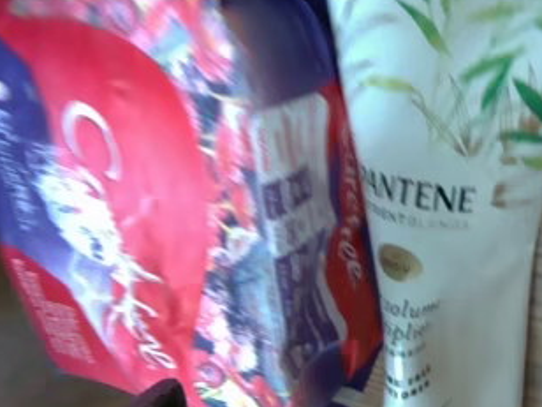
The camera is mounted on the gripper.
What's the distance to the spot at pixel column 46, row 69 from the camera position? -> 150 millimeters
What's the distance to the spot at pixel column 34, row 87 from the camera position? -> 155 millimeters
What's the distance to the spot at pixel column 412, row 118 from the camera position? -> 118 millimeters
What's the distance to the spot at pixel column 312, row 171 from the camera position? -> 139 millimeters
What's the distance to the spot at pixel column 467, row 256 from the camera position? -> 123 millimeters
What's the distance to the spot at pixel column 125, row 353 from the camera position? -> 185 millimeters
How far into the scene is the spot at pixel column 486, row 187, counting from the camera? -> 114 millimeters
